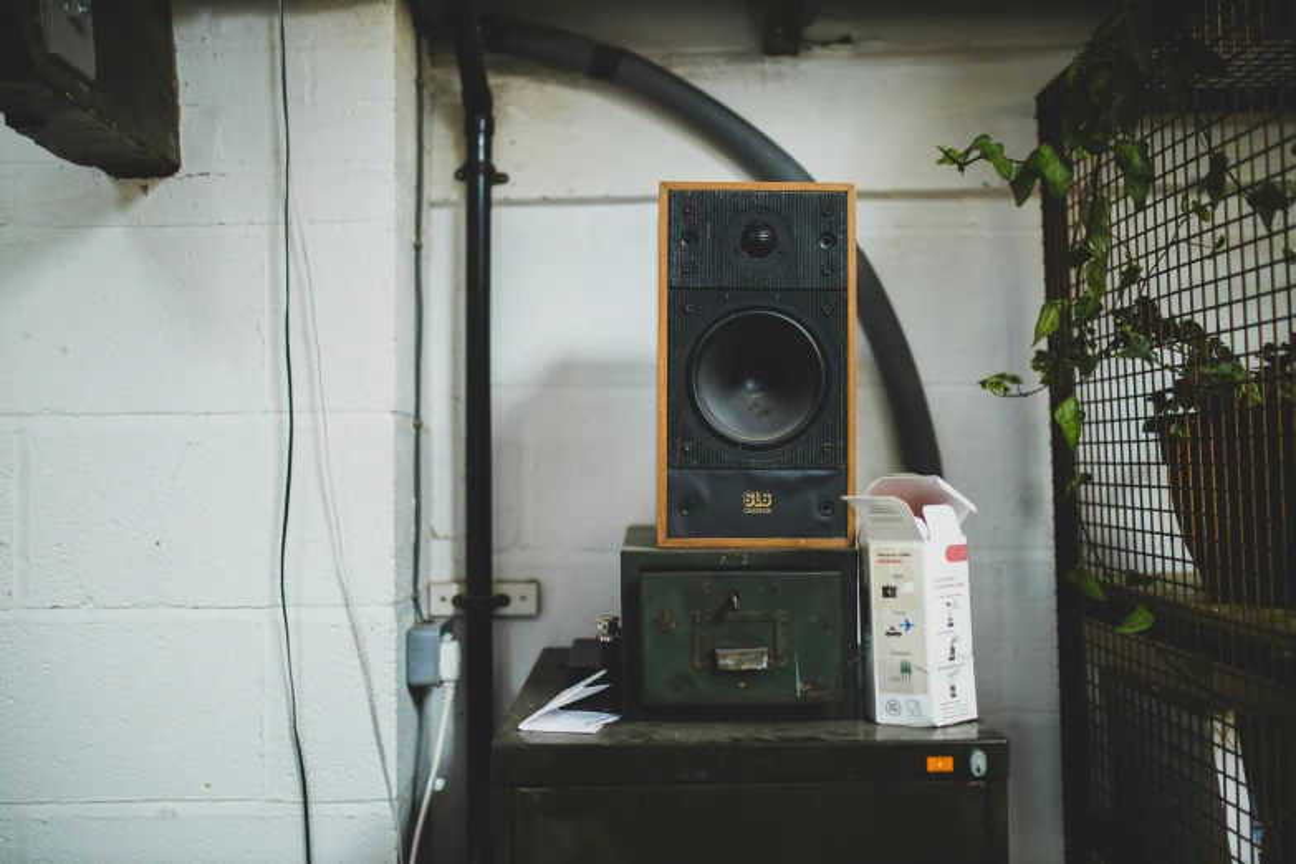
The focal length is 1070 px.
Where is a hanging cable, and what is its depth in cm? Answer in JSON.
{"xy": [416, 323], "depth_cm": 134.5}
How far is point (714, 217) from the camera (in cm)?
104.4
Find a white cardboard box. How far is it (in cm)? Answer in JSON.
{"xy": [916, 603], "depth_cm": 99.7}
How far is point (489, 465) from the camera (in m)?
1.37
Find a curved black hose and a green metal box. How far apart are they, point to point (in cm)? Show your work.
Curved black hose: pixel (760, 168), depth ≈ 137.6 cm
Green metal box: pixel (739, 631), depth ≈ 100.7 cm
Difference in the image plane ≈ 53.2 cm
Depth difference = 137.6 - 100.7 = 36.9 cm
Total distance = √(difference in the image plane² + depth difference²) = √(53.2² + 36.9²) = 64.7 cm
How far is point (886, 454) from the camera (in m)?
1.41
